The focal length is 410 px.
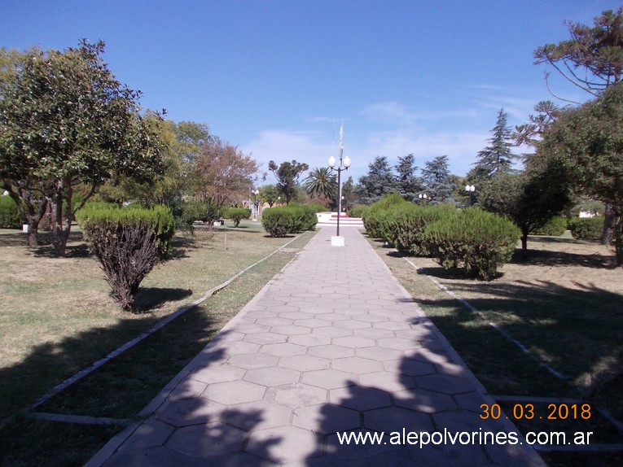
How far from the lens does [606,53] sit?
17402 mm

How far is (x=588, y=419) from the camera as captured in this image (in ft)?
9.64

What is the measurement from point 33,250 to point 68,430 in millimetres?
10470

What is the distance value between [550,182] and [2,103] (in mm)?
13263

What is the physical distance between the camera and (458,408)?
303 cm

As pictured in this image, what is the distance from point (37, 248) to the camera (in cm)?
1174

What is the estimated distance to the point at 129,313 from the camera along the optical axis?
5.69m

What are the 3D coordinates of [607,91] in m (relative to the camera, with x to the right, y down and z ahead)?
(7.60, -3.65, 10.47)

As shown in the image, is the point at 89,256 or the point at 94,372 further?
the point at 89,256

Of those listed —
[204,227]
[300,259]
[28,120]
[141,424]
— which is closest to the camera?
[141,424]

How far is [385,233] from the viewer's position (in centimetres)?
1703

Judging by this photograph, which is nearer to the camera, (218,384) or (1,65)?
(218,384)

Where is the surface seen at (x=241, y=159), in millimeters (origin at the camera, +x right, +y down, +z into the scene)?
(-4399, -4632, 25557)

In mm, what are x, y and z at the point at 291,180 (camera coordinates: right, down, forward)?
(-3903, -10234, 77994)

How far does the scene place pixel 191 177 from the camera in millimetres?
21306

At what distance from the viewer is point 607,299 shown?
7.22m

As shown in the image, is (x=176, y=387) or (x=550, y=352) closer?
(x=176, y=387)

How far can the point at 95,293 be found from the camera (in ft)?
22.4

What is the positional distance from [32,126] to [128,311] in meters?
5.29

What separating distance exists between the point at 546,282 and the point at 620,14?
54.4 feet

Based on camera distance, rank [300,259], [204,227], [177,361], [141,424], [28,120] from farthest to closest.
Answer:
[204,227] > [300,259] > [28,120] > [177,361] > [141,424]

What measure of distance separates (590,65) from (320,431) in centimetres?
2385

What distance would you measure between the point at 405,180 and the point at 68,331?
2284 inches
